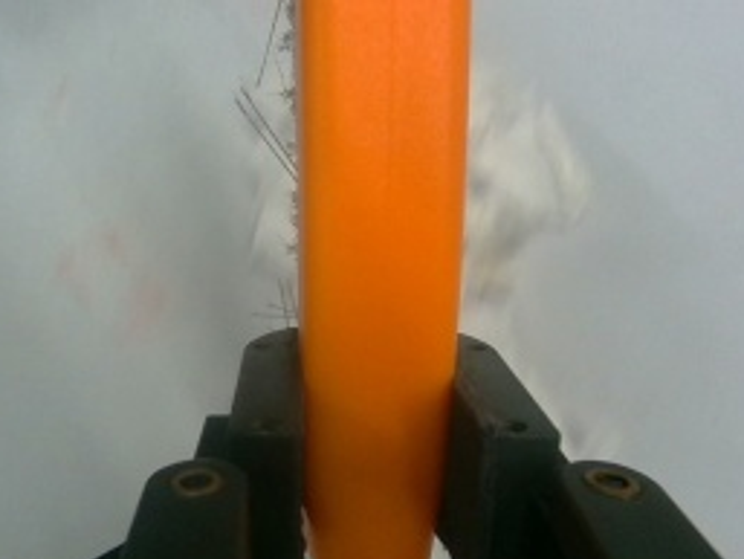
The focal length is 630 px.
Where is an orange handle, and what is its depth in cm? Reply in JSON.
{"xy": [383, 47], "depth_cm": 7.7}
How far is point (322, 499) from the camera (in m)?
0.09
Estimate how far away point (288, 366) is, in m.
0.10
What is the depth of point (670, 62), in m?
0.25
